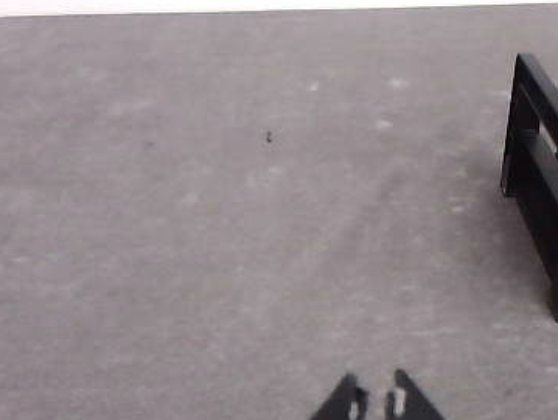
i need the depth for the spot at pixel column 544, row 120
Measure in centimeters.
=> 31.5 cm
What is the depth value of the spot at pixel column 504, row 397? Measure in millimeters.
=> 263 mm
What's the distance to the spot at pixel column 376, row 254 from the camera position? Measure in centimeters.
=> 35.0 cm
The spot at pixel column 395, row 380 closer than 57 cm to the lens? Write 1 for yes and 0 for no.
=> 1
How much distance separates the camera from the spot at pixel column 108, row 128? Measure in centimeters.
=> 50.2 cm
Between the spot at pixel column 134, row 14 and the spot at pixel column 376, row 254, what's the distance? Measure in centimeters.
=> 47.1 cm
